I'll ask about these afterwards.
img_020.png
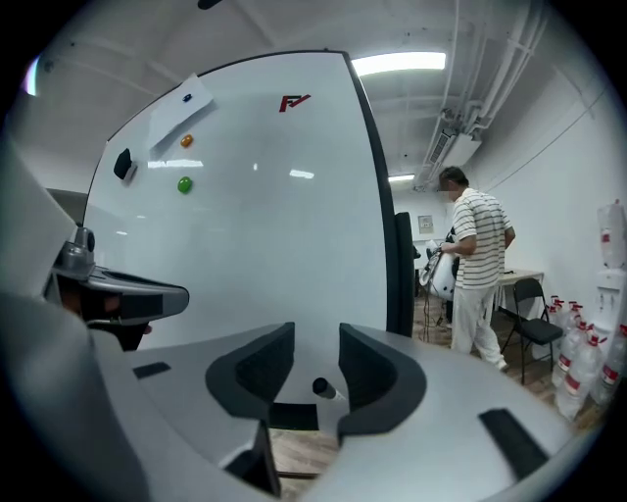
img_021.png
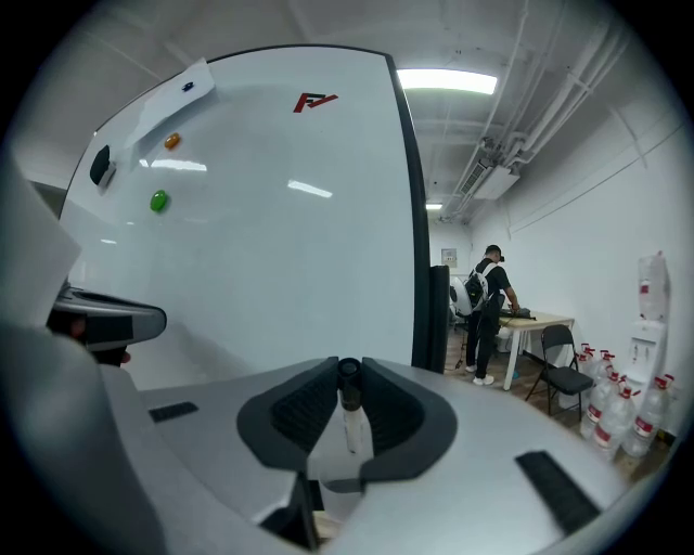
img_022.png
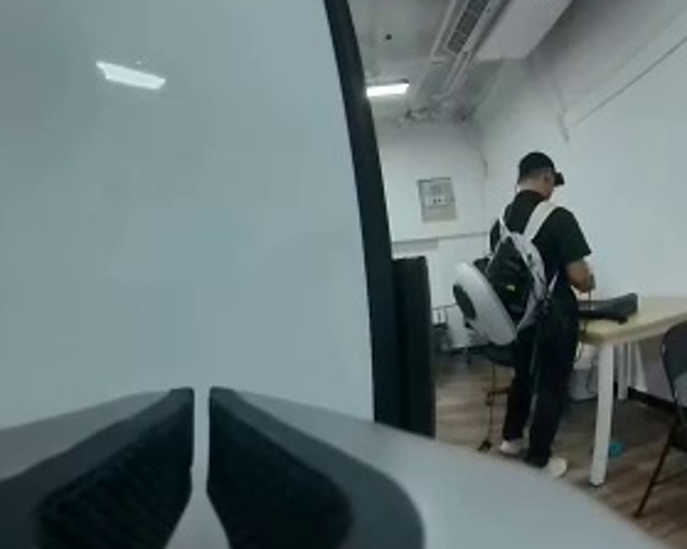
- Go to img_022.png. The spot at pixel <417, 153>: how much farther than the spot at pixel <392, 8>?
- about 1415 millimetres
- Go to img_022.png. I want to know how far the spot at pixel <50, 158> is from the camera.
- about 161 millimetres
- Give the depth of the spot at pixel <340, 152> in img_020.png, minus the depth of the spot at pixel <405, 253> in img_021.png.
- 37 millimetres
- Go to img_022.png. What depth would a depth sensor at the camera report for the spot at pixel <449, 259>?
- about 4598 millimetres
